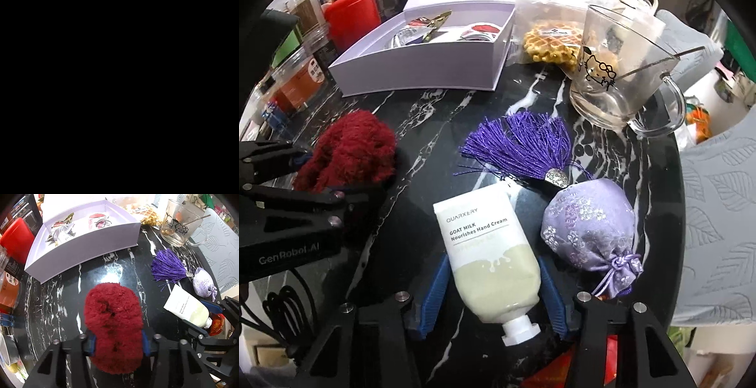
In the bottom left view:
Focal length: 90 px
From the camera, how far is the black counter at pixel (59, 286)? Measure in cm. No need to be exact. The depth is 14 centimeters.
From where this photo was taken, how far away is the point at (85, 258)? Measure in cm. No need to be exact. Depth: 15 centimeters.
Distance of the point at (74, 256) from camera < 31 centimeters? yes
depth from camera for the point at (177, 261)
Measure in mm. Depth: 156 millimeters.
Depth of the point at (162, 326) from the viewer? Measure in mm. Looks like 124 millimeters.
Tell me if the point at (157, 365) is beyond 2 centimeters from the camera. yes
